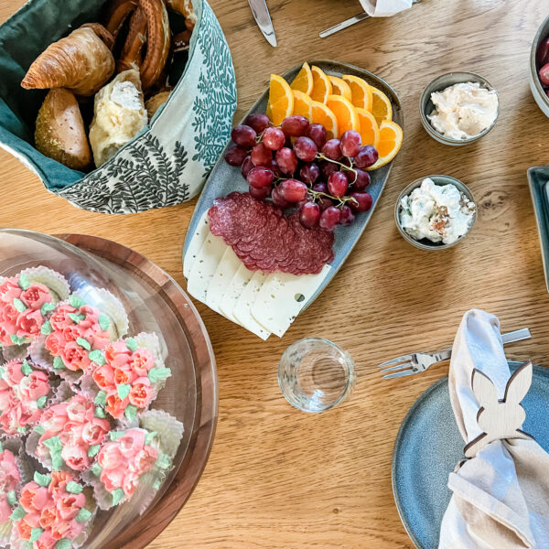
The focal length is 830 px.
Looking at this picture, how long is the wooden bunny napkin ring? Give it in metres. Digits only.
0.116
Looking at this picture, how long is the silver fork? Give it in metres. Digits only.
0.188
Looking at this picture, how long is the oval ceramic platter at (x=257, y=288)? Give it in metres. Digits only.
0.352
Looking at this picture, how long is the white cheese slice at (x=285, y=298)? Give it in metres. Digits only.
0.111
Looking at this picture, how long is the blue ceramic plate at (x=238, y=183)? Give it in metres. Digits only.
0.337
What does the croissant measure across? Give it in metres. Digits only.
0.067
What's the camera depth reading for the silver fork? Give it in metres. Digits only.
0.994
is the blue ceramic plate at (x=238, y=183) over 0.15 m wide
yep
